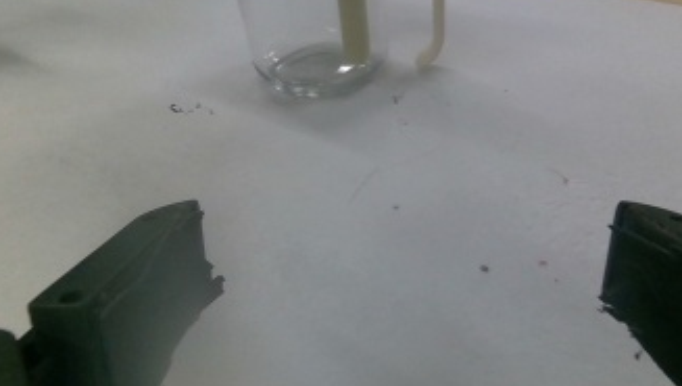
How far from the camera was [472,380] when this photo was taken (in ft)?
0.446

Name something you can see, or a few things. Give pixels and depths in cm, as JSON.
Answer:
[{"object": "jar", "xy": [311, 28], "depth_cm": 23.9}, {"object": "cream handle", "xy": [439, 5], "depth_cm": 24.9}]

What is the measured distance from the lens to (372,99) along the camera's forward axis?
0.258 metres

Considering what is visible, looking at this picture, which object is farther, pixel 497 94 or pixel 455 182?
pixel 497 94

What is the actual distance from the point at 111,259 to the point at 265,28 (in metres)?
0.199

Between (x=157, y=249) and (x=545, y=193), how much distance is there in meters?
0.166

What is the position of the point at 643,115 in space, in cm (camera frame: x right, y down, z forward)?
(15.5, -3.9, 22.3)

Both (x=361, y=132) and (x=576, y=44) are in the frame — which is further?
(x=576, y=44)

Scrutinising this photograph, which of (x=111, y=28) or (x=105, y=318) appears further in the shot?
(x=111, y=28)

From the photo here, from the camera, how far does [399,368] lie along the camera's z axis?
0.463 ft

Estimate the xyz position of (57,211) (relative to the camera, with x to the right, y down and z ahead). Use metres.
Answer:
(-0.129, 0.009, 0.212)

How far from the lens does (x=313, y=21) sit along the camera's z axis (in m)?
0.236

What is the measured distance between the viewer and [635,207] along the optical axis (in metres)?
0.081

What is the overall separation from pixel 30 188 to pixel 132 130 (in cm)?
5.7

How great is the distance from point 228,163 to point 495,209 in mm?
129

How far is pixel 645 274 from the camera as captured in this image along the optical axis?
0.078 meters

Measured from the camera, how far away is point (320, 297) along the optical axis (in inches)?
6.45

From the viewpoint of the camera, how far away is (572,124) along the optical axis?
0.224 metres
